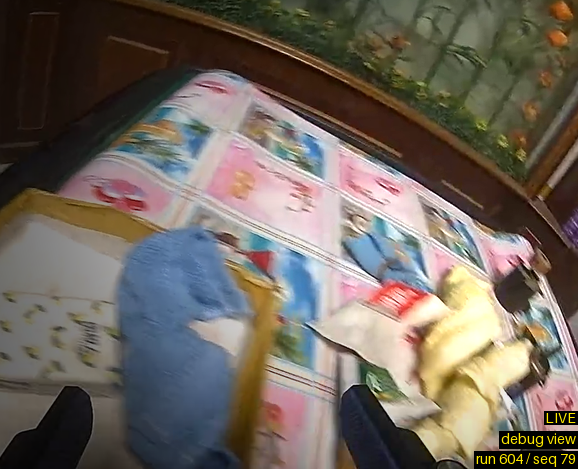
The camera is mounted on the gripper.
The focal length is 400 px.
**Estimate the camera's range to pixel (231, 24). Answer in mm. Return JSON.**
{"estimate_mm": 1153}

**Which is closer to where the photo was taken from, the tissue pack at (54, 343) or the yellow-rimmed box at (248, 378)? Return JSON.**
{"estimate": "tissue pack"}

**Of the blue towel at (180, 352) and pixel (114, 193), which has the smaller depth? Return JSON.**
{"estimate": "blue towel at (180, 352)"}

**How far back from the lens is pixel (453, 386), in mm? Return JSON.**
{"estimate_mm": 282}

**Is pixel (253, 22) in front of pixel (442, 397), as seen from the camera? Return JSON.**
{"estimate": false}

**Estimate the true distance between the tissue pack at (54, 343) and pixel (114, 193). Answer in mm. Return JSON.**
{"estimate_mm": 165}

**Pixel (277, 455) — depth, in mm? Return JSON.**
{"estimate_mm": 216}

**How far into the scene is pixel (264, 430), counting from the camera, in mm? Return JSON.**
{"estimate_mm": 226}

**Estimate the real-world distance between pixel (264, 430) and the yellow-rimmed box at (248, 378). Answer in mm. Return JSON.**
{"estimate_mm": 45}

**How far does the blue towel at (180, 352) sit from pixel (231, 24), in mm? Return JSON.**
{"estimate_mm": 1226}

